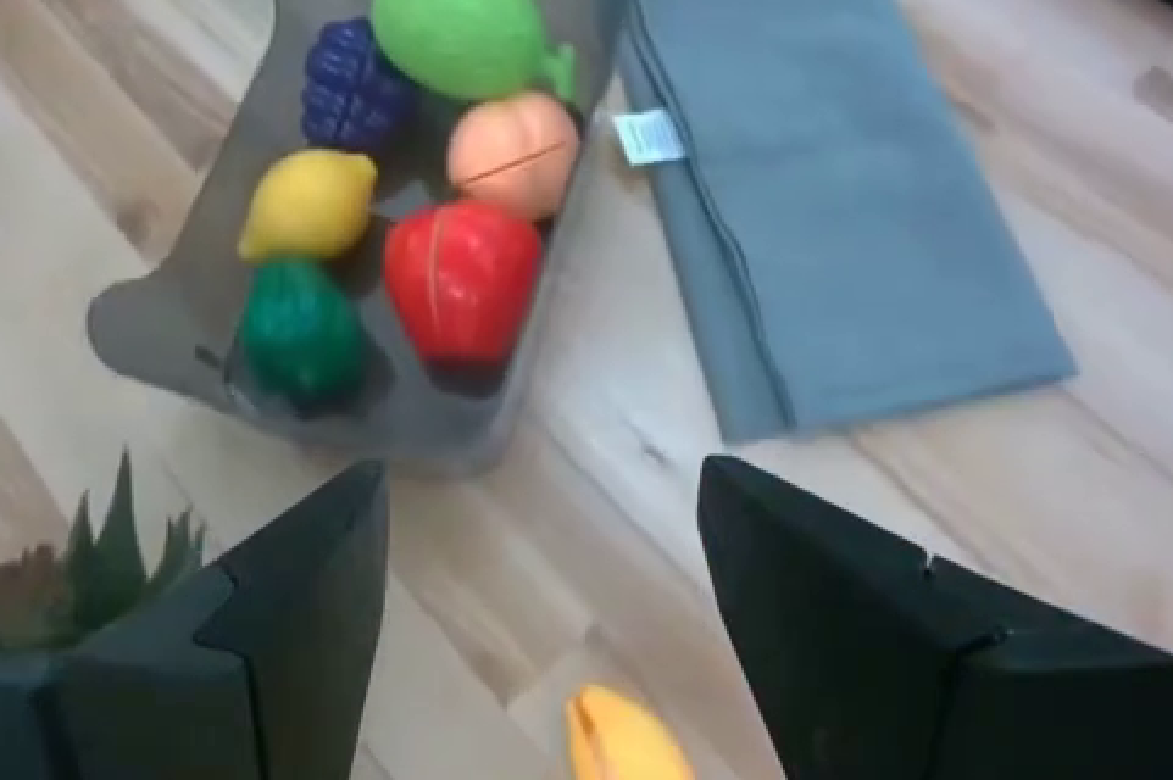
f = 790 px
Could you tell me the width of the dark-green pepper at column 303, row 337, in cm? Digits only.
4.2

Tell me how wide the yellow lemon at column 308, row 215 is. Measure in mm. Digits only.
44

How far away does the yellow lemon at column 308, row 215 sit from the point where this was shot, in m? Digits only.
0.305

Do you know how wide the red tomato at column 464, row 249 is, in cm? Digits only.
5.4

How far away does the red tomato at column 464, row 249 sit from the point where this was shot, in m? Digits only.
0.276

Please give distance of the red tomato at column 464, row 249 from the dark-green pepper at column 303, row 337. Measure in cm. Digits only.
6.4

